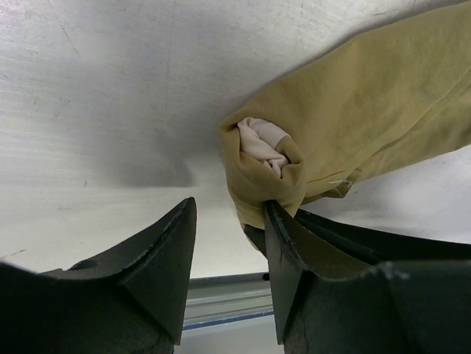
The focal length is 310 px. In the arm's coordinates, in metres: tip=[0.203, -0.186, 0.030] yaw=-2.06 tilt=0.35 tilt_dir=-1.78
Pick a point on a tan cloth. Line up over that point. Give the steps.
Tan cloth: pixel (398, 98)
Spot straight below the gripper: (220, 175)
Offset right in the image ≈ 0.086 m
Offset up in the image ≈ 0.037 m
Image right, in the arm's axes = (cos(yaw), sin(yaw)) = (cos(-2.06), sin(-2.06)) = (-0.470, -0.883)
Image up, in the arm's axes = (-sin(yaw), cos(yaw)) = (0.883, -0.470)
Move = offset right × image right + offset up × image up = 0.086 × (-0.470, -0.883) + 0.037 × (0.883, -0.470) = (-0.008, -0.093) m
Goal = tip + move = (0.203, -0.186) + (-0.008, -0.093) = (0.195, -0.279) m
Distance to move = √((-0.008)² + (-0.093)²) = 0.093 m
Already lined up (within 0.02 m)? 0.093 ≥ 0.02, so no
